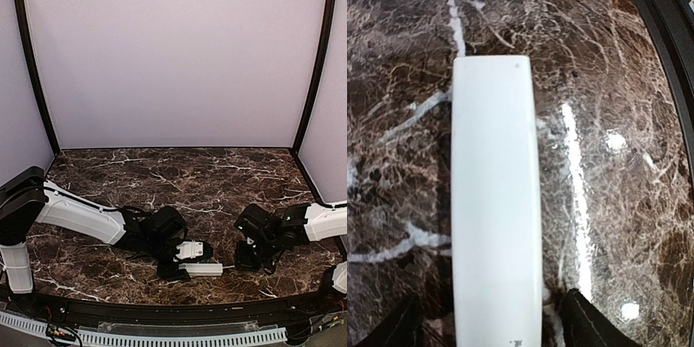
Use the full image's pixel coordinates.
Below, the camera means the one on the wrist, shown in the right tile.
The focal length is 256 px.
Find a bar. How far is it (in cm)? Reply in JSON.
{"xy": [495, 317], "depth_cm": 7.2}
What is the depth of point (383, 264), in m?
0.100
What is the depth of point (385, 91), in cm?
11.4
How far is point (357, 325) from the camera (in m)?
0.094
